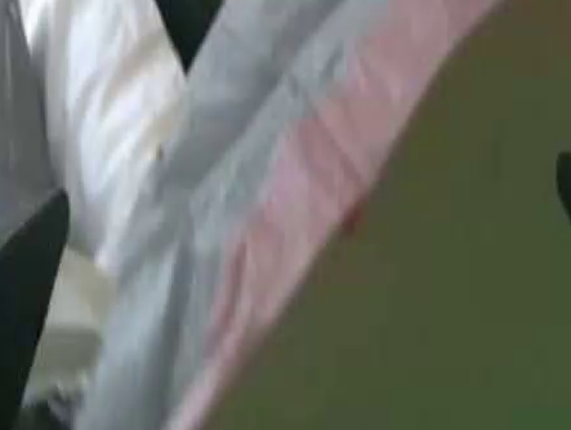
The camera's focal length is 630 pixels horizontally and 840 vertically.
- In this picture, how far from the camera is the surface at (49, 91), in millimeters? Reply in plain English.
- The depth of the surface at (49, 91) is 856 mm.
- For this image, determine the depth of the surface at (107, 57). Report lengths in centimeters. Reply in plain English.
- The surface at (107, 57) has a depth from the camera of 83.8 cm.
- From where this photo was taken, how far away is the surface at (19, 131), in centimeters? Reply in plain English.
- From the viewpoint of this photo, the surface at (19, 131) is 81.5 cm away.
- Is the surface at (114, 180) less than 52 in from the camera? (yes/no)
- yes
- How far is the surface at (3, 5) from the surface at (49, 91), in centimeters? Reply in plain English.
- Between the surface at (3, 5) and the surface at (49, 91), the distance is 10.9 cm.
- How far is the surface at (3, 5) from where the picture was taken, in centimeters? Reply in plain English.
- Relative to the camera, the surface at (3, 5) sits at a depth of 84.0 cm.
